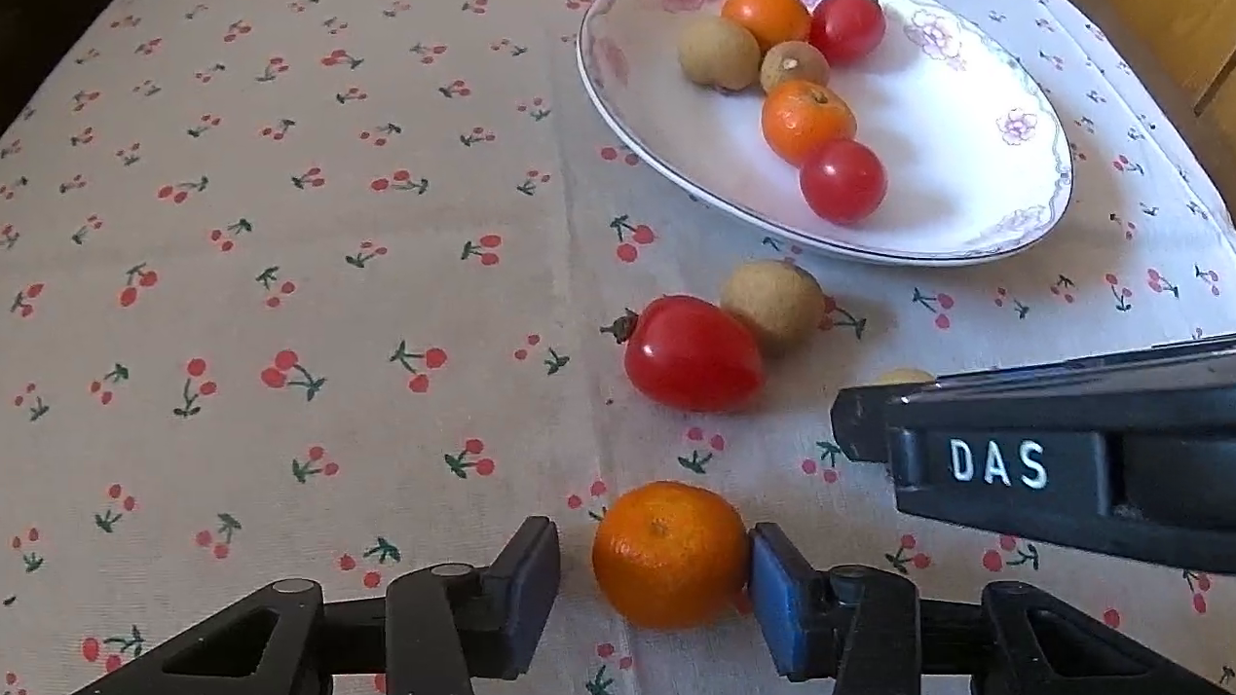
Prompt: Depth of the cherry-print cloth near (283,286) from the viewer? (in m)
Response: 0.197m

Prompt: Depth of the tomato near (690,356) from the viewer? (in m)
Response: 0.180m

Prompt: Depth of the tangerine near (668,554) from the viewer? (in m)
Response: 0.140m

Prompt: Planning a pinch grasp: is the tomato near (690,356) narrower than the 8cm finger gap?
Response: yes

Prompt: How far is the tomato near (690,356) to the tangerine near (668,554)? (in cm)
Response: 5.7cm

